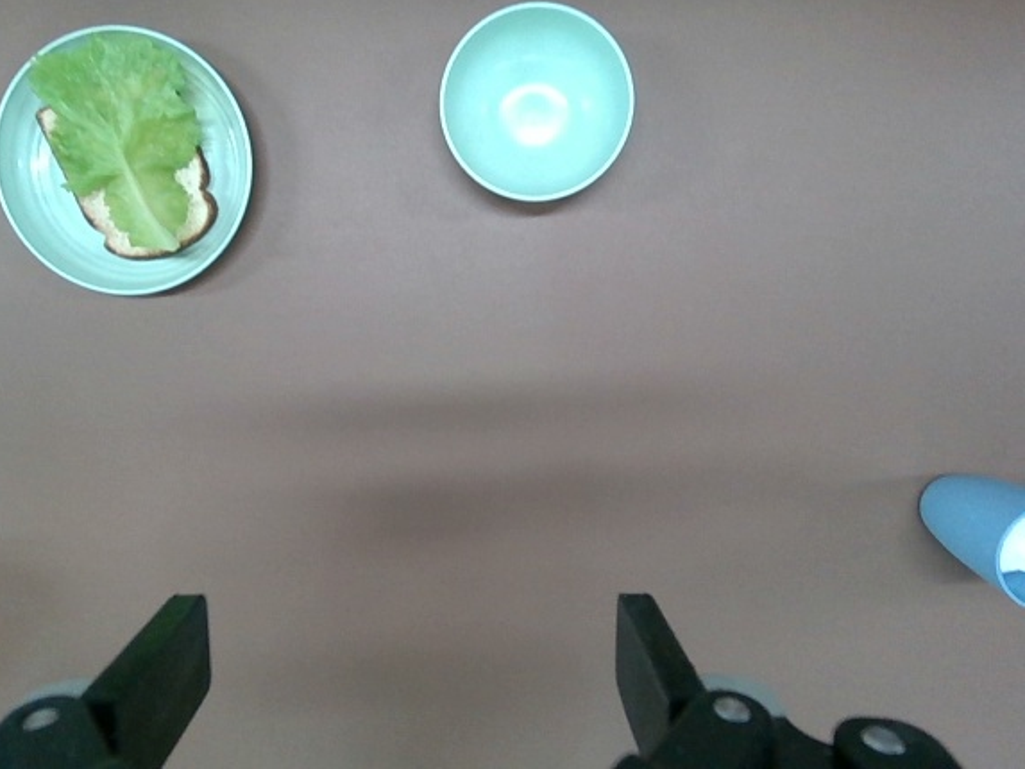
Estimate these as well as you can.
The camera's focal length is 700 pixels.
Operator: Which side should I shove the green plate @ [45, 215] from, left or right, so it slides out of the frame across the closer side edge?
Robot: Right
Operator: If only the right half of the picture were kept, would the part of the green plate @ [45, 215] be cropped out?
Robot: Yes
